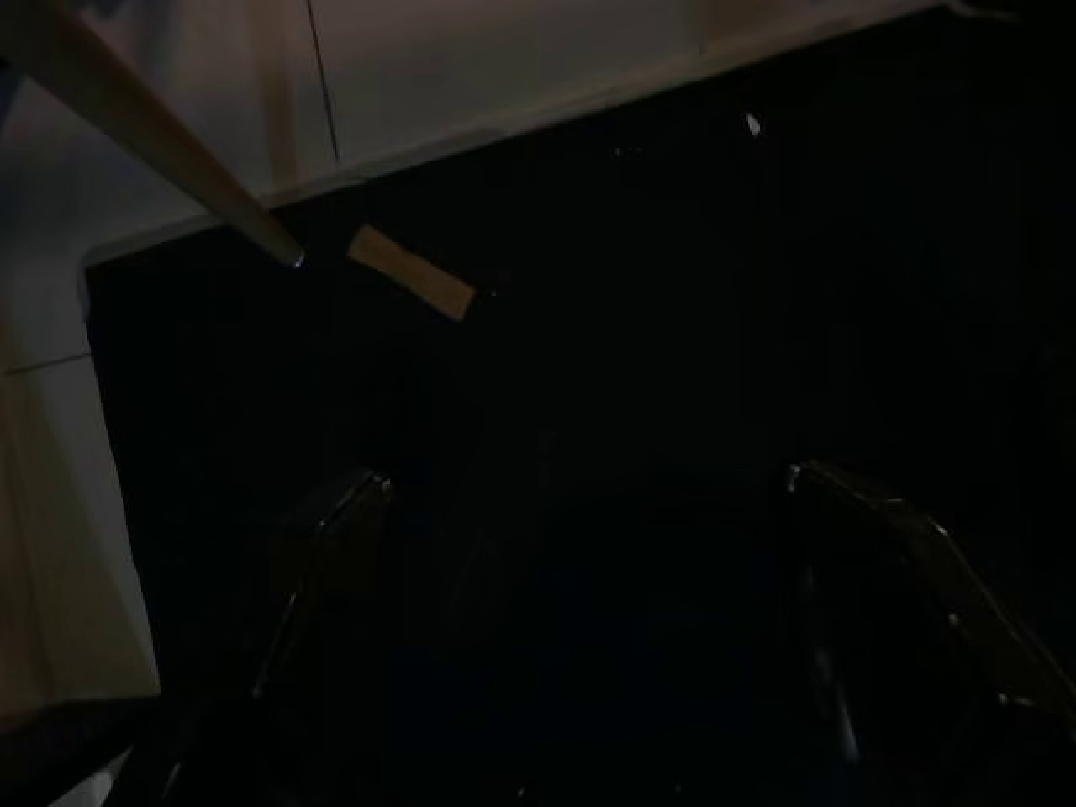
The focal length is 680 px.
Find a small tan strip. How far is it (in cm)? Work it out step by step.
Position in the image: (446, 293)
Endpoints: (355, 239), (468, 306)
Span in the image = √((468 − 355)² + (306 − 239)²) = 131 px
Actual span ≈ 14.3 cm
Distance from the camera = focal length × actual span / span in the image = 680 × 14.3 / 131 = 74.2 cm
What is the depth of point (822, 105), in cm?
61.0
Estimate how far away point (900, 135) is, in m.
0.596
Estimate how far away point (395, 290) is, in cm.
71.3
